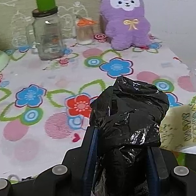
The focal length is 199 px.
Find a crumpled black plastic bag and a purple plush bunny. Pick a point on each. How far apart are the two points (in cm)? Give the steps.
Crumpled black plastic bag: at (127, 140), depth: about 9.6 cm
Purple plush bunny: at (125, 16), depth: about 54.6 cm
Offset across the image: about 21.4 cm
Depth offset = 54.6 - 9.6 = 45.0 cm
Straight-line distance = sqrt(offset across the image^2 + depth offset^2) = sqrt(21.4^2 + 45.0^2) = 49.8 cm
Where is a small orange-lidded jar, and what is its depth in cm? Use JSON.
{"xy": [83, 31], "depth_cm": 57.9}
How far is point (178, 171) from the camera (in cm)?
7.5
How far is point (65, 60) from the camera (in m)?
0.529
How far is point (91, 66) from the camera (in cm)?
49.9
